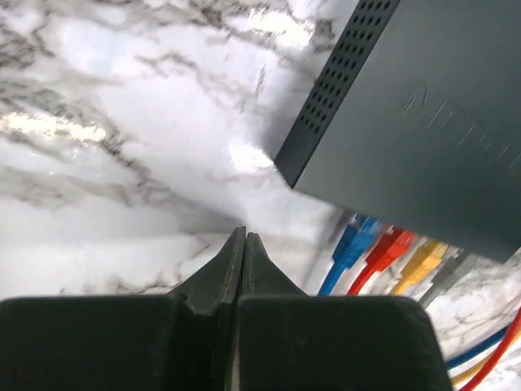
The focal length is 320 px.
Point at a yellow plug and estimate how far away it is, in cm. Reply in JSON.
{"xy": [427, 257], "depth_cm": 18.1}
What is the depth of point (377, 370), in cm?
3.3
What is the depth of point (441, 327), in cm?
26.2
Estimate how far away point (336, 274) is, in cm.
17.0
